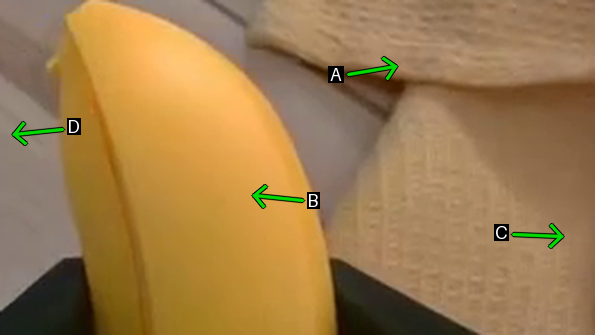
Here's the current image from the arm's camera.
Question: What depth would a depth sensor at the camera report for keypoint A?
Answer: 15.9 cm.

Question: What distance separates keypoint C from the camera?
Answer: 15.3 cm.

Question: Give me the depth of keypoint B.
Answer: 8.6 cm.

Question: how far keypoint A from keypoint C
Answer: 4.6 cm.

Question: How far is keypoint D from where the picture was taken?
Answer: 15.6 cm.

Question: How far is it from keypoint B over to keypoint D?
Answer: 9.2 cm.

